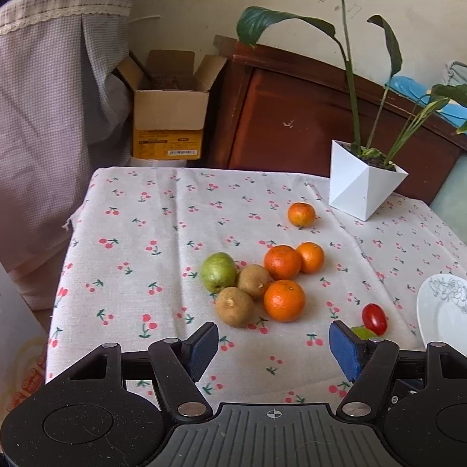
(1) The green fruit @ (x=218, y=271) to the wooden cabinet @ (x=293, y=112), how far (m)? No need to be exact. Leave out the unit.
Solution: 0.25
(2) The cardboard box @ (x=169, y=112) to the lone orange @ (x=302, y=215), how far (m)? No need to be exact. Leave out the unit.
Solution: 0.29
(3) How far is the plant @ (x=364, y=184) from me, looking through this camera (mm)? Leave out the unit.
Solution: 335
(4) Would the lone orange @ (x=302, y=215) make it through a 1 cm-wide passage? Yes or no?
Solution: No
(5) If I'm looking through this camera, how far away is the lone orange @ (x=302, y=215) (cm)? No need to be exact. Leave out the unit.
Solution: 30
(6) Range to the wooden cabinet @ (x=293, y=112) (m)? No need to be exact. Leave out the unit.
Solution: 0.34
